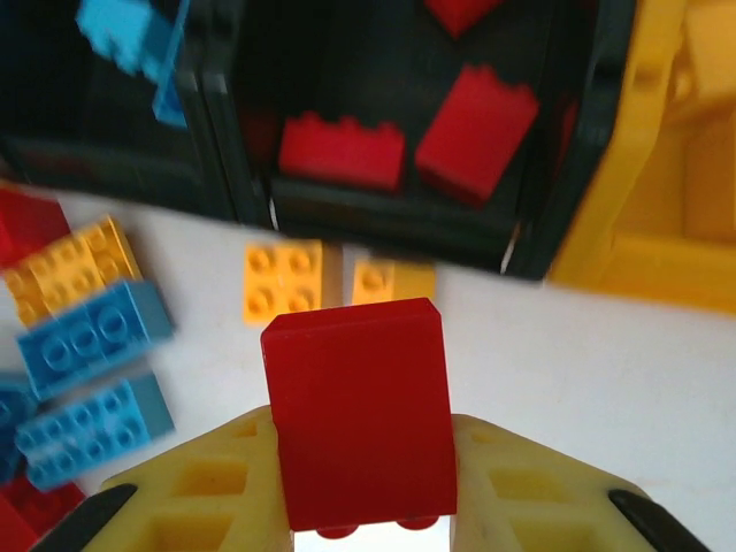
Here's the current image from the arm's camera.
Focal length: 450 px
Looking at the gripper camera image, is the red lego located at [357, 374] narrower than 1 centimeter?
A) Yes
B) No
B
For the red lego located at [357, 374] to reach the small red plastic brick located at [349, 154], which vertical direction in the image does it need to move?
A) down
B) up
B
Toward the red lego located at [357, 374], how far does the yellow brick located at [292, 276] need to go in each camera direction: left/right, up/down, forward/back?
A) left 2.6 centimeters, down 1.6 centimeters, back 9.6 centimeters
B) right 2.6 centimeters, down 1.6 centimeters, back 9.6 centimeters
B
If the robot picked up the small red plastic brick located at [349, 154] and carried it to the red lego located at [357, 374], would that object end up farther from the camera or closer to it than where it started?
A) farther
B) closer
B
